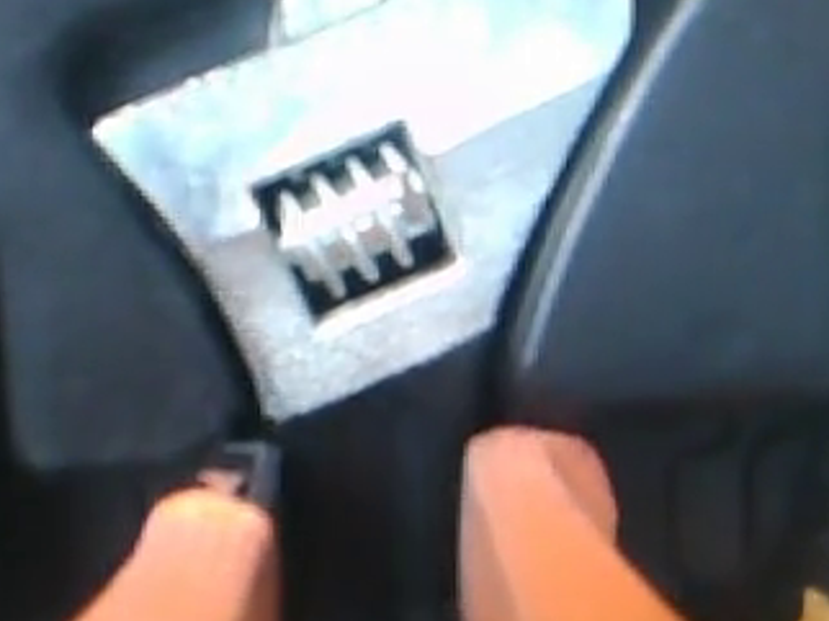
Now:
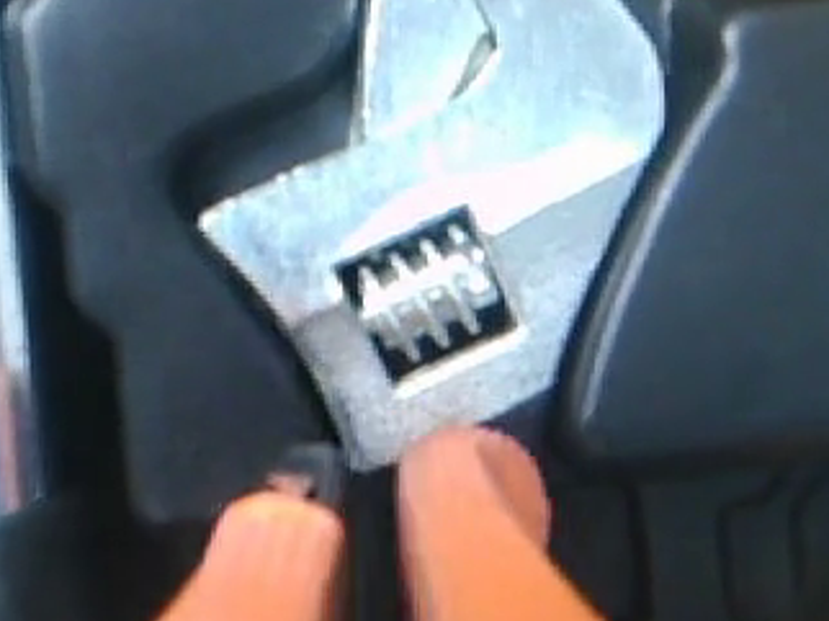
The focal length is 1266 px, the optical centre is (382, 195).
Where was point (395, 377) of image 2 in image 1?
[316, 315]
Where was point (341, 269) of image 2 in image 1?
[257, 190]
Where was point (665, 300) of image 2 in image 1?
[621, 233]
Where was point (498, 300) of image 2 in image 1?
[434, 230]
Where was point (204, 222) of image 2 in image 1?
[100, 131]
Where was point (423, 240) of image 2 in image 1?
[351, 160]
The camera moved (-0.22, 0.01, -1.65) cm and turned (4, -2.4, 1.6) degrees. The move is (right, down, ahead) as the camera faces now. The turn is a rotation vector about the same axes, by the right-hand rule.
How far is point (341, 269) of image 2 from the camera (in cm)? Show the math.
In image 1: (257, 190)
Lens distortion: small
With the camera's turn undone = (257, 190) rotated by (-4, 2.4, -1.6) degrees = (311, 281)
Disparity in x = 311 - 341 = -30 px
Pixels from centre = 311 - 382 = -71 px
Depth = (focal length × move right - pixels from centre × move ahead) / disparity = (1266 × (-0.22) - (-71) × (-1.65)) / (-30) = (-278.52 - 117.15) / (-30) = -395.67 / (-30) = 13.2 cm
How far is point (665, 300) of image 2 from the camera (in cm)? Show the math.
In image 1: (621, 233)
Lens distortion: small
With the camera's turn undone = (621, 233) rotated by (-4, 2.4, -1.6) degrees = (680, 315)
Disparity in x = 680 - 665 = 15 px
Pixels from centre = 680 - 382 = 298 px
Depth = (focal length × move right - pixels from centre × move ahead) / disparity = (1266 × (-0.22) - 298 × (-1.65)) / 15 = (-278.52 - (-491.7)) / 15 = 213.18 / 15 = 14.2 cm
